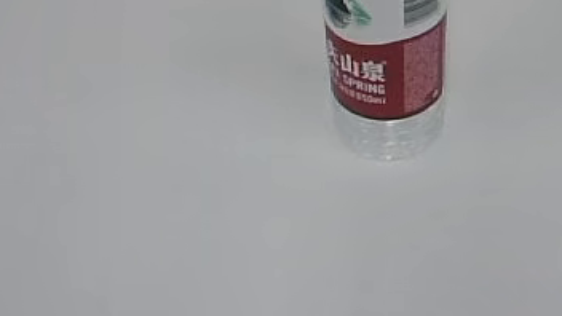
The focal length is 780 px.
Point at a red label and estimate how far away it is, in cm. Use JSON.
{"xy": [390, 82], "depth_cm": 39.1}
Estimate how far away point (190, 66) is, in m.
0.491
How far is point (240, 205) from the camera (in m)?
0.423
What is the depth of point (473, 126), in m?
0.453
